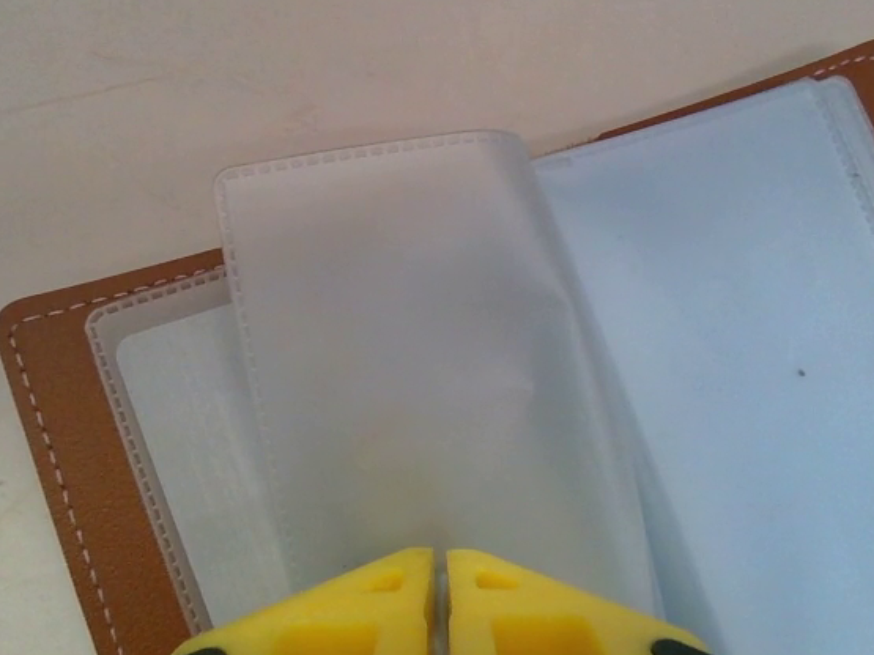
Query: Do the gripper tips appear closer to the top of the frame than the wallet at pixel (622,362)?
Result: No.
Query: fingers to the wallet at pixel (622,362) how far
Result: That's about 4.4 cm.
